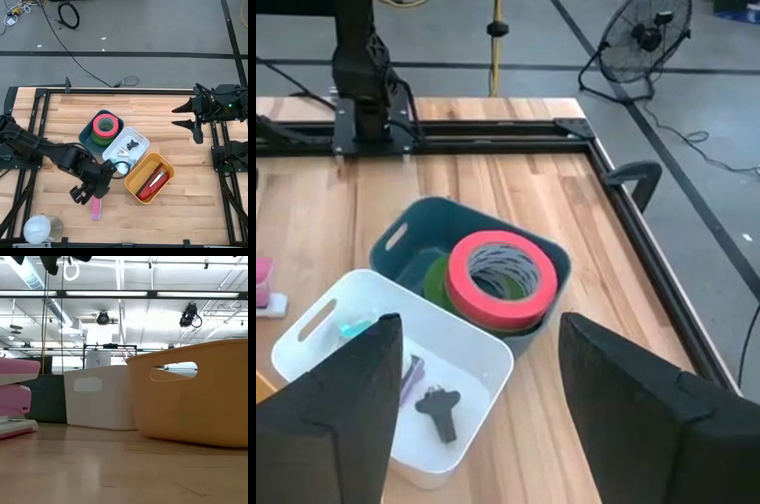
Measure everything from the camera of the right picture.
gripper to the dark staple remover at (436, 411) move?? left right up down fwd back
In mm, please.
18 left / 248 down / 271 forward
